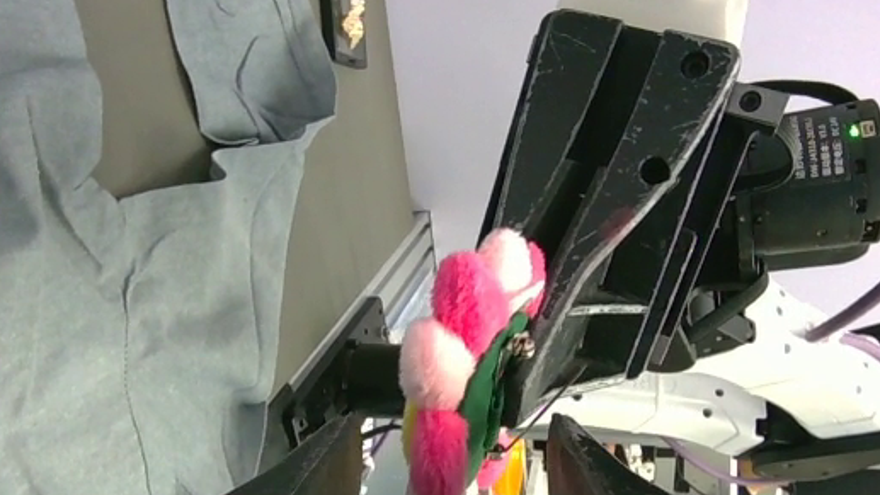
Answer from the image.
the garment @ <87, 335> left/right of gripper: left
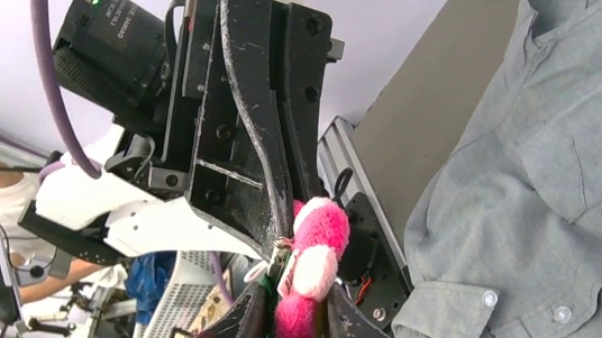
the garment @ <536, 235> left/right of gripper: right
